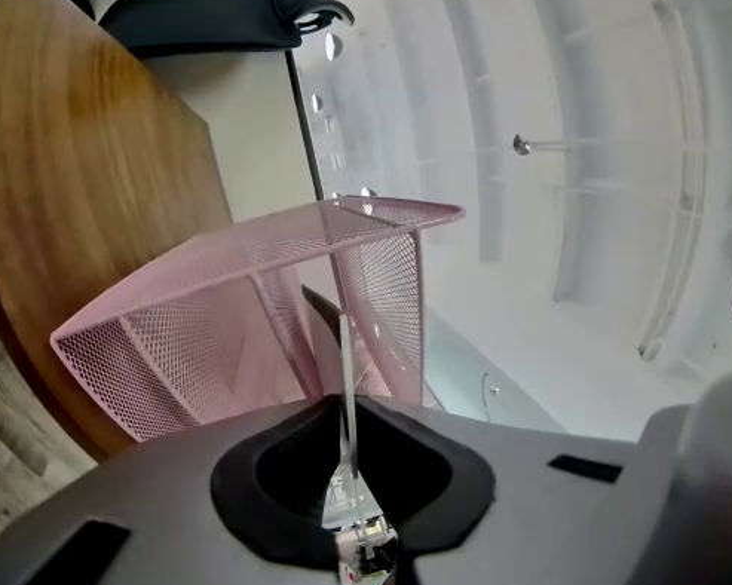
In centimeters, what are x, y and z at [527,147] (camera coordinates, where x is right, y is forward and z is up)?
(140.3, 149.6, 121.6)

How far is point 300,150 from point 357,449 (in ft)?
2.236

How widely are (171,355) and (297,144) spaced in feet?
2.075

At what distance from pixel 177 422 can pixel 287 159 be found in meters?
0.635

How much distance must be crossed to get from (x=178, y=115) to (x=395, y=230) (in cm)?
50.2

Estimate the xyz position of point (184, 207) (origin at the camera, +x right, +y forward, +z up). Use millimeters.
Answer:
(-299, 292, 142)

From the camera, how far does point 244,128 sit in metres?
0.469

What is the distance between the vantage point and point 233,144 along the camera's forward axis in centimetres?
47.6

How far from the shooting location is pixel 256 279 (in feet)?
0.337

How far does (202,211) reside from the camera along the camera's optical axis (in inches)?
14.24

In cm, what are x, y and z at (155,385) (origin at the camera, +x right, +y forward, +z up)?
(-19.4, 15.1, -8.9)

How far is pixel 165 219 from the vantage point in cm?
23.3

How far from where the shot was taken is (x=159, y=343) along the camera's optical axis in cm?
9.8

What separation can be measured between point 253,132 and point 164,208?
406 mm

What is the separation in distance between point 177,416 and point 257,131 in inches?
25.89

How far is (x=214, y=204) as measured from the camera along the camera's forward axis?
1.424 feet

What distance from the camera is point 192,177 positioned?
1.065 ft

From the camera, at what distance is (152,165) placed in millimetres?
202
